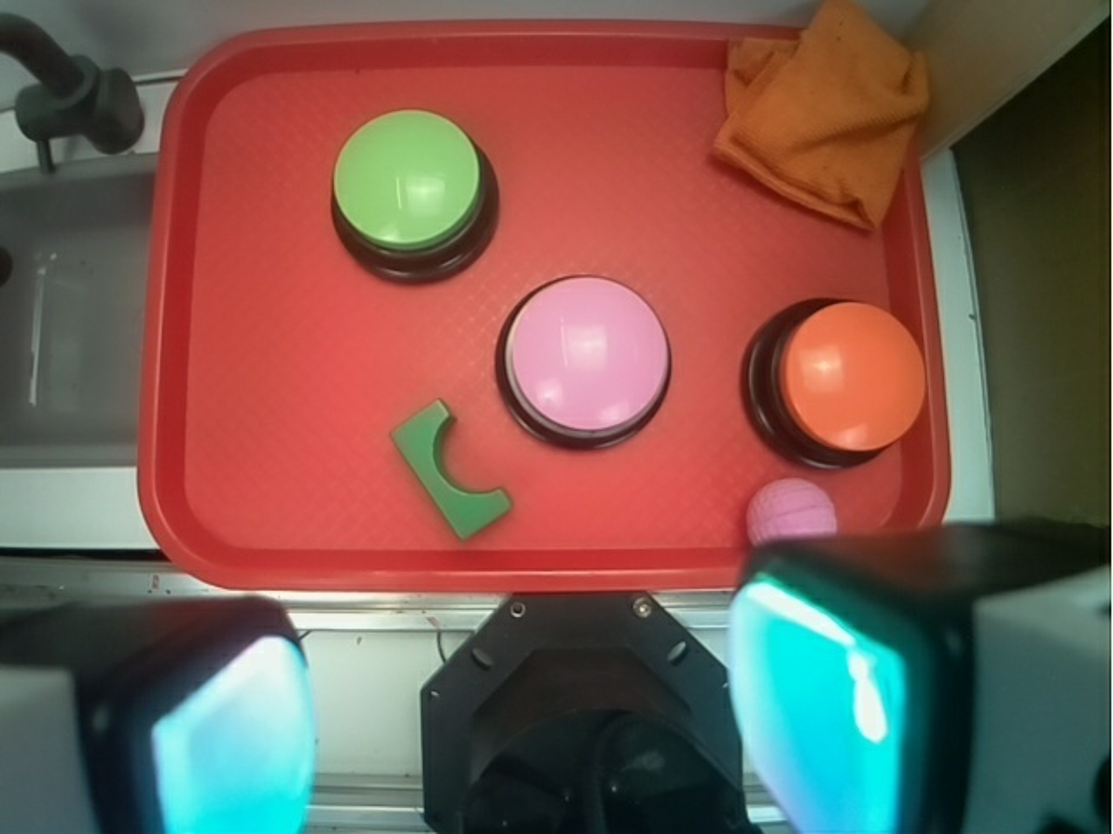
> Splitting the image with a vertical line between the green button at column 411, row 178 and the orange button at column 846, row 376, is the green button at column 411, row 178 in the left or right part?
Left
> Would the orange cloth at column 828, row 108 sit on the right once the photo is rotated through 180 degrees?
No
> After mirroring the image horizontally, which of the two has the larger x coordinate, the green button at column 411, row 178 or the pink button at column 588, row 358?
The green button
